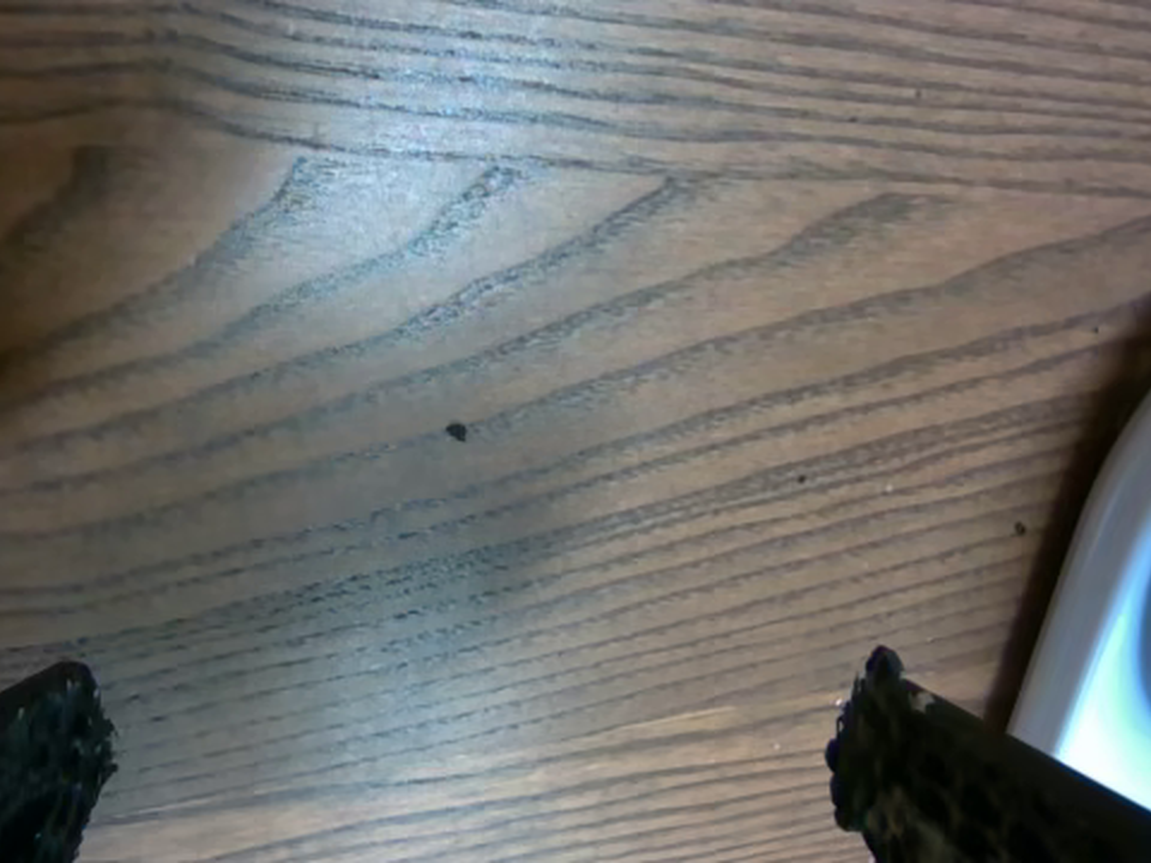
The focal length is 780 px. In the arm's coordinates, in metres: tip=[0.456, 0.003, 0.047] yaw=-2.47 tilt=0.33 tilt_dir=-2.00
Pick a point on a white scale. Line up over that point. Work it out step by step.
White scale: at (1137, 686)
Where the gripper would land: (397, 528)
Offset right in the picture ≈ 0.188 m
Offset up in the picture ≈ -0.060 m
Picture right, in the arm's axes = (cos(yaw), sin(yaw)) = (cos(-2.47), sin(-2.47)) = (-0.783, -0.622)
Picture up, in the arm's axes = (-sin(yaw), cos(yaw)) = (0.622, -0.783)
Move = offset right × picture right + offset up × picture up = 0.188 × (-0.783, -0.622) + (-0.060) × (0.622, -0.783) = (-0.185, -0.070) m
Goal = tip + move = (0.456, 0.003) + (-0.185, -0.070) = (0.271, -0.067) m
Length of the move = √((-0.185)² + (-0.070)²) = 0.198 m
Lined up already (within 0.02 m)? 0.198 ≥ 0.02, so no
